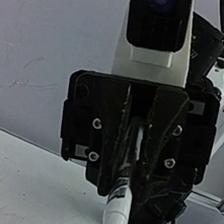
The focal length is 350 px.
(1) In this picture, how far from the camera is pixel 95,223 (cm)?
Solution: About 66.0 centimetres.
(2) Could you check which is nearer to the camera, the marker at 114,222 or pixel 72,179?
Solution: It's the marker at 114,222.
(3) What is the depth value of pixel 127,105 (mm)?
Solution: Depth: 189 millimetres.
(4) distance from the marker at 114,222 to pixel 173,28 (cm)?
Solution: They're about 11.7 centimetres apart.
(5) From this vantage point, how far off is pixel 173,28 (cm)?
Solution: I'd estimate 19.2 centimetres.
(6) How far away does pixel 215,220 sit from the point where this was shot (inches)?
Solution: Estimated at 32.5 inches.
